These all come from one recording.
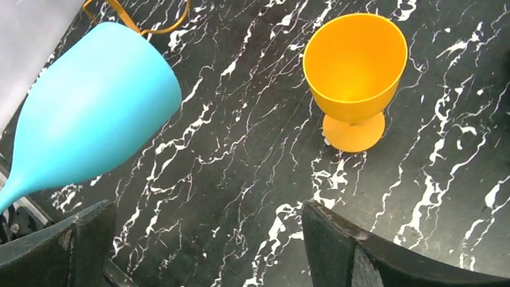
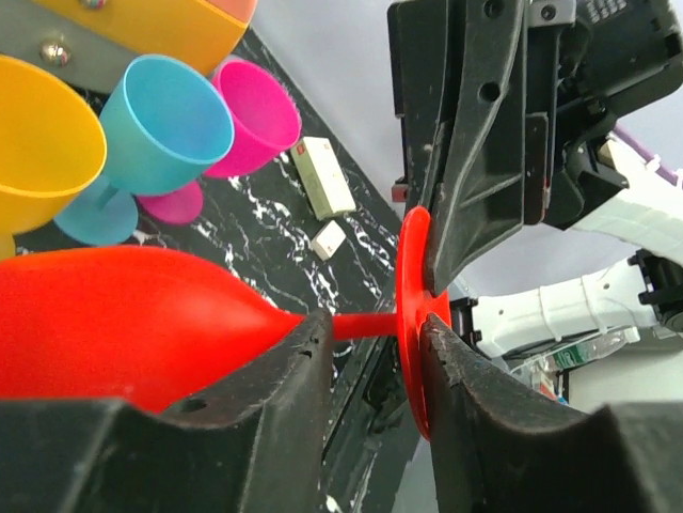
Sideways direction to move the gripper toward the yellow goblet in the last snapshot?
Left
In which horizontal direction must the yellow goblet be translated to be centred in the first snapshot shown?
Left
